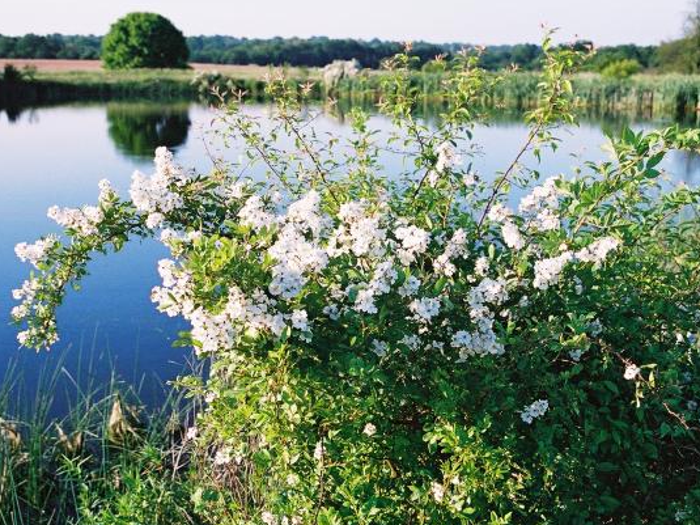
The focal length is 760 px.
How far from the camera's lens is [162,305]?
2471mm

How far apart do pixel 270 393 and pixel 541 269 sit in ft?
3.27

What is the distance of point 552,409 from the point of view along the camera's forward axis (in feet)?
8.91

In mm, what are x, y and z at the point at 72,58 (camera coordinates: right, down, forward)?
(-27602, -20306, 74722)

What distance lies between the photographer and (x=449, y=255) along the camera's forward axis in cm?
276

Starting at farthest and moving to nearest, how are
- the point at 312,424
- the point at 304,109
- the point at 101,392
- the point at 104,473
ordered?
the point at 101,392, the point at 104,473, the point at 304,109, the point at 312,424

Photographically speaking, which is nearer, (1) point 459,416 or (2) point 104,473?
(1) point 459,416

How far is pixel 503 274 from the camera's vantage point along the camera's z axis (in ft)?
9.21

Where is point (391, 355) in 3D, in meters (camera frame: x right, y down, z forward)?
(0.13, 0.30, 2.46)

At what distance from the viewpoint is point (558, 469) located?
2722 mm

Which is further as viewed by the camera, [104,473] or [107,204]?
[104,473]

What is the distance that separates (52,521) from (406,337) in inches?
145

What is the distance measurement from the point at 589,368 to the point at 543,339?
0.31 m

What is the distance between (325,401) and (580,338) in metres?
0.85

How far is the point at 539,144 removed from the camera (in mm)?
3400

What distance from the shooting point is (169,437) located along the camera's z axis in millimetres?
5601

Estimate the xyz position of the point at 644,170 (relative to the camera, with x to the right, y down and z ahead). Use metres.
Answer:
(1.13, -0.35, 2.92)

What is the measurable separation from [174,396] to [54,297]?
13.1 ft

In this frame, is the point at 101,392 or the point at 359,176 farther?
the point at 101,392

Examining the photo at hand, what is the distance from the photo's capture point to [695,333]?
3.34 meters

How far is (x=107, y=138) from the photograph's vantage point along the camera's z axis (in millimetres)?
25430

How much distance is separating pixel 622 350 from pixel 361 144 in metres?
1.57

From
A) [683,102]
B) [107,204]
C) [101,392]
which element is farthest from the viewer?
[683,102]
